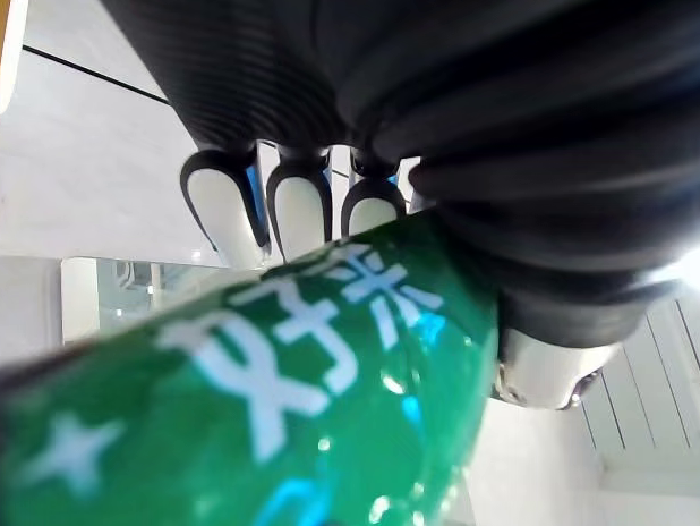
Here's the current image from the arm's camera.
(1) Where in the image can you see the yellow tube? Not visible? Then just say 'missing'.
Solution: missing
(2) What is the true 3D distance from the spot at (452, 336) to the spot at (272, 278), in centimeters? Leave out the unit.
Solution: 3.6
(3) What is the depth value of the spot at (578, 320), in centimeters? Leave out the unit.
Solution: 6.6
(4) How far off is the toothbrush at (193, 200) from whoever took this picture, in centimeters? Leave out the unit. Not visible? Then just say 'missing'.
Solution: missing
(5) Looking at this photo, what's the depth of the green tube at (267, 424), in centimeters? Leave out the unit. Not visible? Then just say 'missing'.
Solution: 4.6
